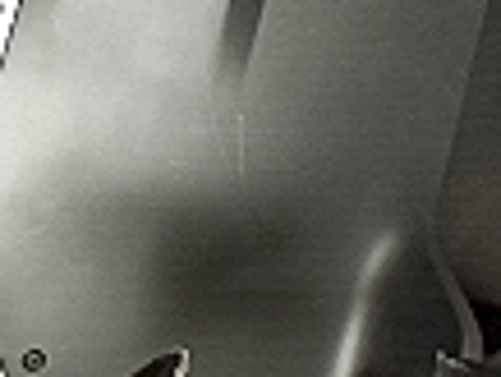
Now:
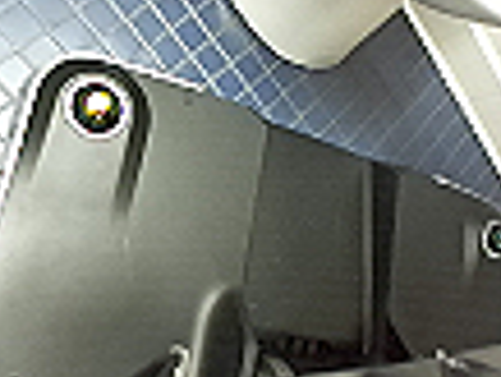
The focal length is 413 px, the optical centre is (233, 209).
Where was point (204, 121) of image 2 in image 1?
out of view
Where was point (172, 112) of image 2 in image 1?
out of view
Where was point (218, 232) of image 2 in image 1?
[400, 120]
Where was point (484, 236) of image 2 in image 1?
out of view
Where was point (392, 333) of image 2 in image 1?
out of view
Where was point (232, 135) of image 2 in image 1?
out of view
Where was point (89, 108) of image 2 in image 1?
out of view
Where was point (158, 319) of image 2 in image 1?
[287, 268]
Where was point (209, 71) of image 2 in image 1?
out of view
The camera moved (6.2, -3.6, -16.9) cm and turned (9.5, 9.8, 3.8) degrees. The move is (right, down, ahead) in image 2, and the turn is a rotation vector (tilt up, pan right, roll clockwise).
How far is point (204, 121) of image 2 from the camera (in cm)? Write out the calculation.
Same point in image 1: out of view, so can't triangulate
Depth by eye ≈ 41.2 cm
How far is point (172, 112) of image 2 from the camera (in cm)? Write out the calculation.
Same point in image 1: out of view, so can't triangulate
Depth by eye ≈ 39.8 cm
